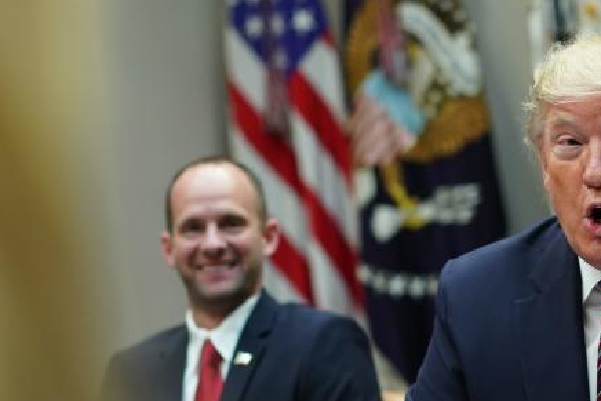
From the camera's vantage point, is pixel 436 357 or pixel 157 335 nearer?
pixel 436 357

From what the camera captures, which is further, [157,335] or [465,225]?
[465,225]

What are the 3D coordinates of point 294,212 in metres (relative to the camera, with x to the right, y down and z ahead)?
(-0.02, 0.05, 5.66)

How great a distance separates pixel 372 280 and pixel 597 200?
9.39 feet

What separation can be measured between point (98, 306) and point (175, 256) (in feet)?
12.9

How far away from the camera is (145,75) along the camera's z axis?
18.5 ft

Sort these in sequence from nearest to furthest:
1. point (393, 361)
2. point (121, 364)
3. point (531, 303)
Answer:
1. point (531, 303)
2. point (121, 364)
3. point (393, 361)

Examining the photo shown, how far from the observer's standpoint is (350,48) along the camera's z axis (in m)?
5.67

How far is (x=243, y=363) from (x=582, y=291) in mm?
1538

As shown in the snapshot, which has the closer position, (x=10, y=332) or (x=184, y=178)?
(x=10, y=332)

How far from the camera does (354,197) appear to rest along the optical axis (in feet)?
18.2

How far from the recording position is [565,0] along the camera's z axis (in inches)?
202

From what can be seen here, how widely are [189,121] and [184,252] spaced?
1.54 m

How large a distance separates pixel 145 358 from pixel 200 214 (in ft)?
1.52

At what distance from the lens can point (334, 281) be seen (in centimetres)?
562

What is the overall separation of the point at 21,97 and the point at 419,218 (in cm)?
505

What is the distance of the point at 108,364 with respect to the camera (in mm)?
510

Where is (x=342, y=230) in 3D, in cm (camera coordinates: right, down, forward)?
(16, 12, 567)

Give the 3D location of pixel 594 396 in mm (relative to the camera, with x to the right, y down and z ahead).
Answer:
(516, 342, 2559)

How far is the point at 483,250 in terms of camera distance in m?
2.86

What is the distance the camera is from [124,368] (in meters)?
4.14

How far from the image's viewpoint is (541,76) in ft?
9.35

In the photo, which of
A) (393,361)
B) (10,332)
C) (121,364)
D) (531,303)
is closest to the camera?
(10,332)
